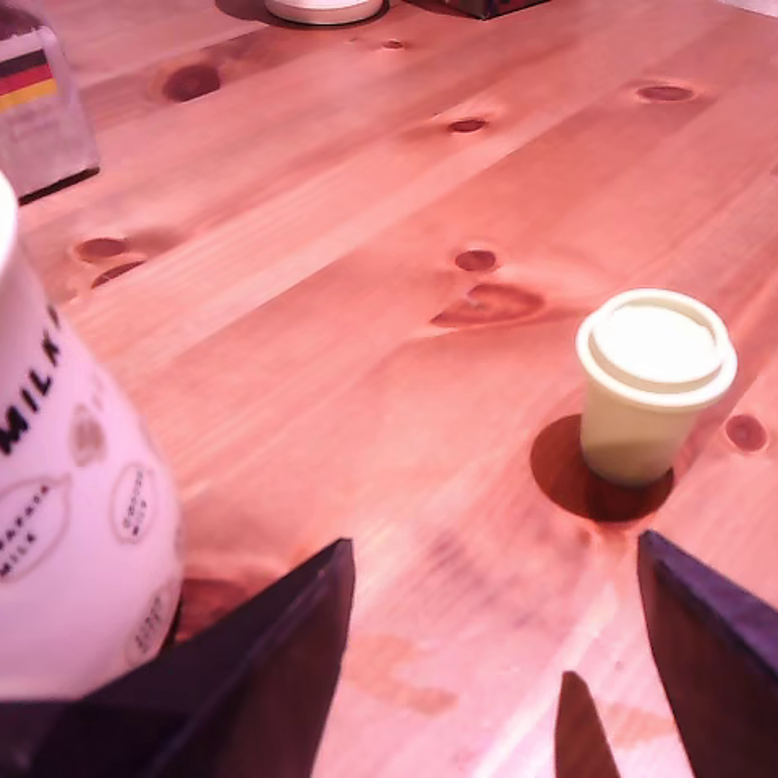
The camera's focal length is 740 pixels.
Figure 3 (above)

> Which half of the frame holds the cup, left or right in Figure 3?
right
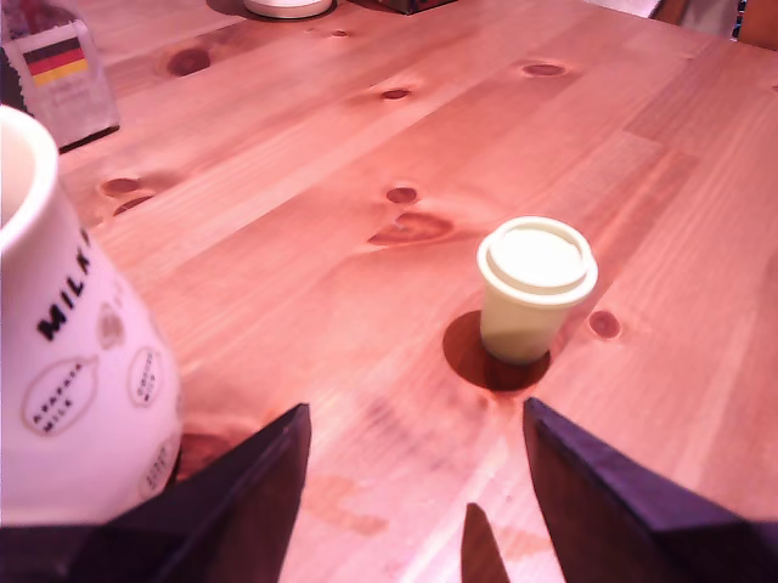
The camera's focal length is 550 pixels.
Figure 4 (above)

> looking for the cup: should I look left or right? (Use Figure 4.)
right
